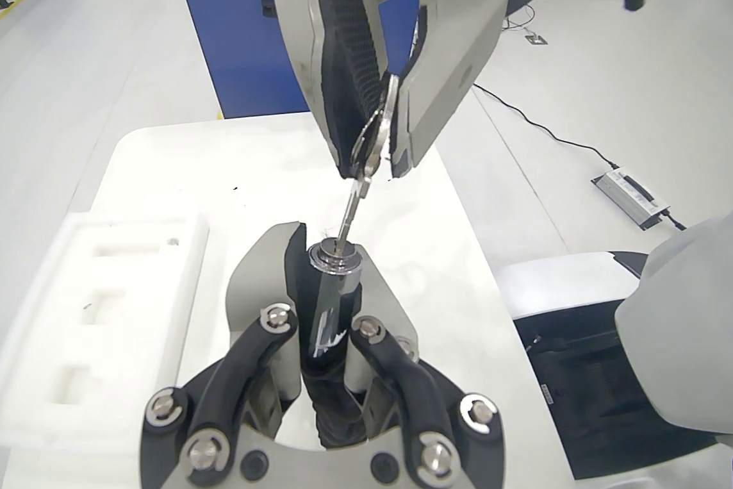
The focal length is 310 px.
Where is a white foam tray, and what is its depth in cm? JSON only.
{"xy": [97, 333], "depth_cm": 35.1}
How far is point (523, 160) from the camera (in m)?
1.38
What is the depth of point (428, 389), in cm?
7.2
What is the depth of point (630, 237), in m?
1.15
